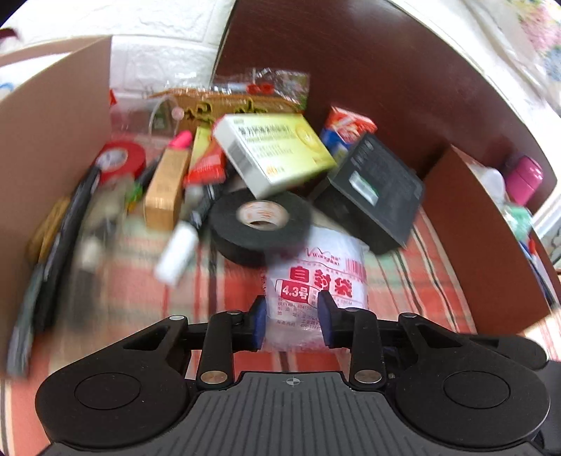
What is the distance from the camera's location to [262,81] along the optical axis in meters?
0.256

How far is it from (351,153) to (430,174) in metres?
0.212

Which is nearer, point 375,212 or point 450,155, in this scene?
point 375,212

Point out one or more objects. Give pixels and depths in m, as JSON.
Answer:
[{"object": "red-blue carton", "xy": [347, 130], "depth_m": 0.304}, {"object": "black box", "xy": [379, 190], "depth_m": 0.243}, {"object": "yellow-white medicine box", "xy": [273, 151], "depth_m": 0.195}, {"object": "red tube", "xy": [207, 165], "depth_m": 0.210}, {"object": "marker", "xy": [182, 242], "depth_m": 0.172}, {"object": "tan box", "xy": [165, 190], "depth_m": 0.181}]

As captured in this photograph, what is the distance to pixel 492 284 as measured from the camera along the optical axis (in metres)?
0.250

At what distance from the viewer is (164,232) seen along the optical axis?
19.0 cm

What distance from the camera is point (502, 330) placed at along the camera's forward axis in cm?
22.3

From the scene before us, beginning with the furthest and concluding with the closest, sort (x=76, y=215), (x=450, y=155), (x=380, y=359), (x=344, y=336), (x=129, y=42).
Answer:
1. (x=450, y=155)
2. (x=129, y=42)
3. (x=76, y=215)
4. (x=344, y=336)
5. (x=380, y=359)

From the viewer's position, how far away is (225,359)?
0.069 metres

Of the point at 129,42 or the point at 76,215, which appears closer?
the point at 76,215

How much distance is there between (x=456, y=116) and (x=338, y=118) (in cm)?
19.8

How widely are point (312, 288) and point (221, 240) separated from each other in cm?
6.5

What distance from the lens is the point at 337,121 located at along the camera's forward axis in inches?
11.77

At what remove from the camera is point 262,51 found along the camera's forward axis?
235mm

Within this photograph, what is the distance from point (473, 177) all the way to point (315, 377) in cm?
35.4

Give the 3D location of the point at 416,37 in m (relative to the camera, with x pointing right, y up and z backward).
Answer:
(0.154, 0.246, -0.224)

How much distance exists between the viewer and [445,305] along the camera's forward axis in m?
0.257

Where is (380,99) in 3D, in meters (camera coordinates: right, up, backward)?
(0.115, 0.178, -0.290)
